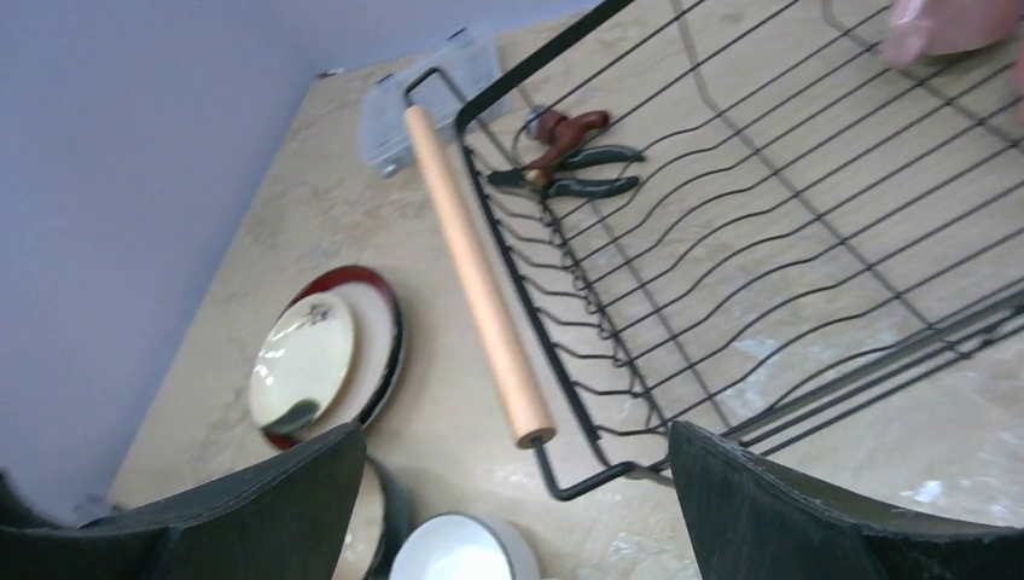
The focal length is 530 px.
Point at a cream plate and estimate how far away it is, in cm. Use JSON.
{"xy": [303, 359], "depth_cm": 56.0}
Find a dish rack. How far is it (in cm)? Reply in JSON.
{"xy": [748, 295], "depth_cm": 39.1}
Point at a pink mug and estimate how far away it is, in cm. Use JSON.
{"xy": [936, 27], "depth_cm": 36.2}
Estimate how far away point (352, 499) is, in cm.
13.3
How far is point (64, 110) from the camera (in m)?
0.64
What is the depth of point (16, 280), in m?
0.61
